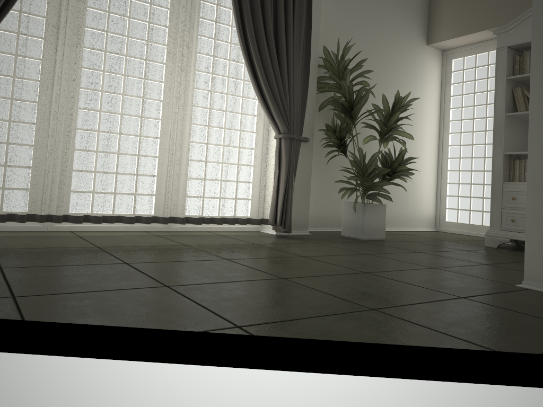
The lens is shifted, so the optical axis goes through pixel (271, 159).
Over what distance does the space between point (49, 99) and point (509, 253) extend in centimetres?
404

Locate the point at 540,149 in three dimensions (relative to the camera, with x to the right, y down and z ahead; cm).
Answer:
(147, -5, 255)

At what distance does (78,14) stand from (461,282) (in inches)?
125

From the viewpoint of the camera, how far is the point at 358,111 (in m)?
4.67

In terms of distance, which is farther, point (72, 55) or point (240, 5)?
point (240, 5)

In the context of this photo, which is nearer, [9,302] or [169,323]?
[169,323]

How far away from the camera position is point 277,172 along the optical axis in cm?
429

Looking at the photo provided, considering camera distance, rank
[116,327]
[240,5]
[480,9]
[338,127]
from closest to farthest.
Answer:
[116,327], [240,5], [338,127], [480,9]

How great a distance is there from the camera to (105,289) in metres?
1.90

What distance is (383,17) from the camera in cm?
587

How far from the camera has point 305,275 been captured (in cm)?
247

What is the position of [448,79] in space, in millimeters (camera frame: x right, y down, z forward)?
(2430, -1101, 6434)

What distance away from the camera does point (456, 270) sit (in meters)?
3.01

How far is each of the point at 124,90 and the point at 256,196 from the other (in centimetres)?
151

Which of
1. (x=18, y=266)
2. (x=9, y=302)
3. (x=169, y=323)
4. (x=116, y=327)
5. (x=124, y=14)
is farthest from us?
(x=124, y=14)

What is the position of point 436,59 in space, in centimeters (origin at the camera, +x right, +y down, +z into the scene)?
(227, -138, 645)

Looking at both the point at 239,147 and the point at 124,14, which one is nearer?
the point at 124,14

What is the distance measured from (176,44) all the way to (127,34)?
45cm

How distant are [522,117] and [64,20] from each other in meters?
4.31

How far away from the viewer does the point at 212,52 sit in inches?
162

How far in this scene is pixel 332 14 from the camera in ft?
17.7

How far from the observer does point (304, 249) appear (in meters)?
3.53

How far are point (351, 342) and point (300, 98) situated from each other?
3.07 m
